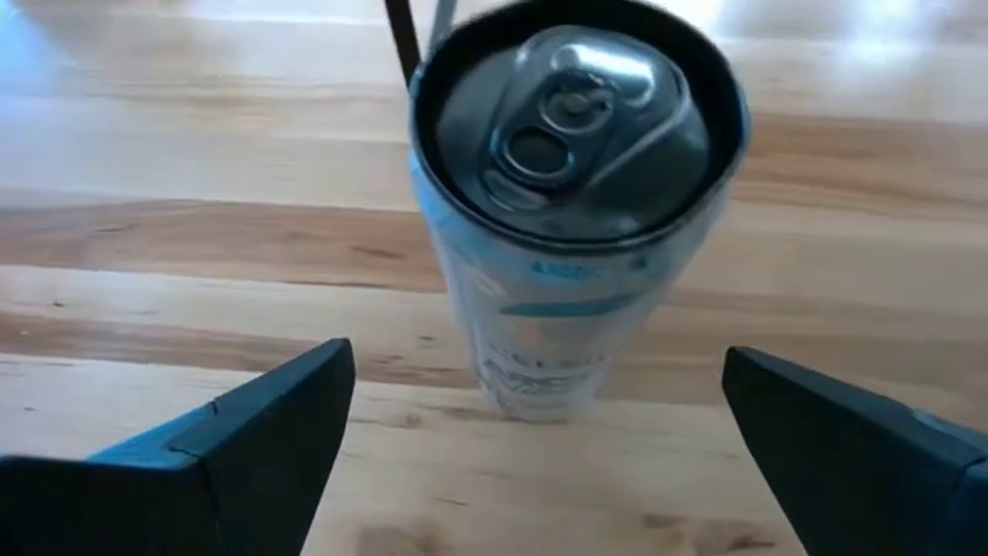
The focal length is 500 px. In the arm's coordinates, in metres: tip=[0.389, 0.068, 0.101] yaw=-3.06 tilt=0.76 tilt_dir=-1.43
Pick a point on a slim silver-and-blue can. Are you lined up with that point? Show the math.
Slim silver-and-blue can: pixel (570, 203)
Going straight down, the gripper lands at: (552, 362)
Offset right in the picture ≈ 0.002 m
Offset up in the picture ≈ 0.015 m
Picture right, in the arm's axes = (cos(yaw), sin(yaw)) = (cos(-3.06), sin(-3.06)) = (-0.997, -0.082)
Picture up, in the arm's axes = (-sin(yaw), cos(yaw)) = (0.082, -0.997)
Move = offset right × picture right + offset up × picture up = 0.002 × (-0.997, -0.082) + 0.015 × (0.082, -0.997) = (-0.001, -0.015) m
Target = tip + move = (0.389, 0.068) + (-0.001, -0.015) = (0.388, 0.053) m
Length of the move = √((-0.001)² + (-0.015)²) = 0.015 m
Lined up (within 0.02 m)? 0.015 < 0.02, so yes
